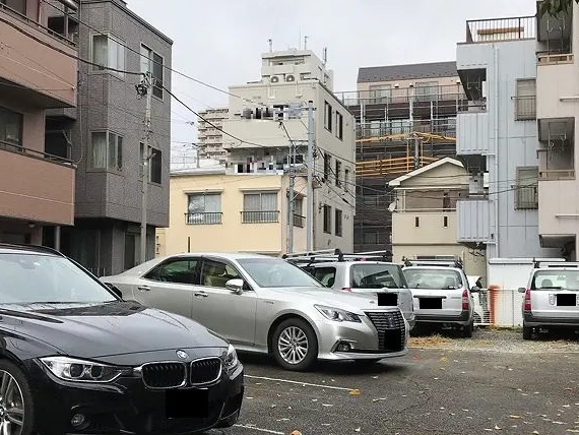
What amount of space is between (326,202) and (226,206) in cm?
790

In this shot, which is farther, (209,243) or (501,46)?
(209,243)

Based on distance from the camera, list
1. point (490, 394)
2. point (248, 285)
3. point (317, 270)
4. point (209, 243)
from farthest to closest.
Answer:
point (209, 243) → point (317, 270) → point (248, 285) → point (490, 394)

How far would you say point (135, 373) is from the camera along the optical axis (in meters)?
5.16

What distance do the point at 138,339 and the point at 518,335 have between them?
14.1 m

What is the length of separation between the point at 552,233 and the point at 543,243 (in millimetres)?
3385

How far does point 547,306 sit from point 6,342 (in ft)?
43.5

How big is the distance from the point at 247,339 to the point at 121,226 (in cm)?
1505

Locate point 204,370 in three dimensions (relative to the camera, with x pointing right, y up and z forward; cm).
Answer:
(-58, -105, 558)

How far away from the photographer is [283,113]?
145ft

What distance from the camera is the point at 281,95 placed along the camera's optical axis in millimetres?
46421

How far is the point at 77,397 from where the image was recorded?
4981mm

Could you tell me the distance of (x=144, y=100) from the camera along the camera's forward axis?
24.8 metres

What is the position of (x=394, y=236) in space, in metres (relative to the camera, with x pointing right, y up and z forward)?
(5.10, -0.92, 40.02)

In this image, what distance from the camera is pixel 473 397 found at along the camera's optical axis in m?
8.58

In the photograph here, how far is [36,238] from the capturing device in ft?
67.0

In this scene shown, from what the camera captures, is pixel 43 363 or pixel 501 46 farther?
pixel 501 46

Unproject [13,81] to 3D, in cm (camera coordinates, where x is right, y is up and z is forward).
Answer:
(-598, 294, 1761)

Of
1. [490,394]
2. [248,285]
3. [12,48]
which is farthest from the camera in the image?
[12,48]

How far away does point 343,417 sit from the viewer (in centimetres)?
732

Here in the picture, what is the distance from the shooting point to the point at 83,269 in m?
7.28

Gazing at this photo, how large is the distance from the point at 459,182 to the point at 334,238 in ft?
29.2

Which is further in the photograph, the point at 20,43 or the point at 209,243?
the point at 209,243
